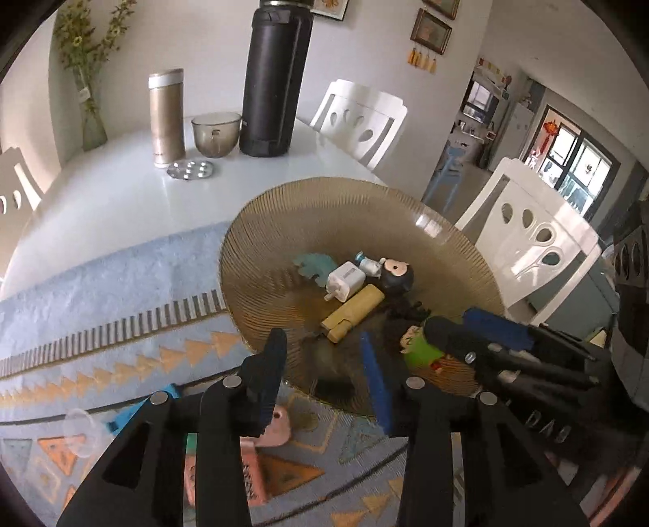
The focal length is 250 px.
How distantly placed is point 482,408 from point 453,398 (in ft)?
0.040

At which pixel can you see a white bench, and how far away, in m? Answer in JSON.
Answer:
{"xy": [121, 195], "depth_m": 0.313}

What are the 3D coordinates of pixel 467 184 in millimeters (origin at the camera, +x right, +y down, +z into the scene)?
(2127, -1193, 3144)

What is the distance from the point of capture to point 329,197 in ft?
0.956

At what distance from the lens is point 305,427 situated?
0.538ft

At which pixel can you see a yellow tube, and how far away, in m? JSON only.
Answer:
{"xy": [353, 312], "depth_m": 0.234}

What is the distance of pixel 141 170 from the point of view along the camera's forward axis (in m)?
0.376

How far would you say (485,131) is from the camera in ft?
10.939

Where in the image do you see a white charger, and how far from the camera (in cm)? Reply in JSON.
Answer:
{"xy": [345, 279], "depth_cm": 24.1}

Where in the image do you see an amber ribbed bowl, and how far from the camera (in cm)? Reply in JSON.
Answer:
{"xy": [284, 227], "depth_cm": 25.9}

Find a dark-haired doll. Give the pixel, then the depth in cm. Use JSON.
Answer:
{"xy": [395, 273], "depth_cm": 25.0}

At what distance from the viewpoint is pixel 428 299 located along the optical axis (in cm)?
26.3

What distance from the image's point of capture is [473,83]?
2.681m

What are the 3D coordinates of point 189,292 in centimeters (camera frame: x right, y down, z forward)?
(-13.7, 2.8, 22.6)

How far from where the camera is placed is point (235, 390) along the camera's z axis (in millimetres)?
71

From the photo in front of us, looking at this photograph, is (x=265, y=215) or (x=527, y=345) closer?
(x=527, y=345)

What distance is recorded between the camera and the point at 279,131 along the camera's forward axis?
0.424 metres

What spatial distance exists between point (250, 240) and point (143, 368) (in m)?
0.155

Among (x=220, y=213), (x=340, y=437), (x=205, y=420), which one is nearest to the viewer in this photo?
(x=205, y=420)

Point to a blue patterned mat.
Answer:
(100, 284)

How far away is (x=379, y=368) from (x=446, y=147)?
1.867 metres

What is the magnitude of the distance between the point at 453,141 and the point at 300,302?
410.6 centimetres
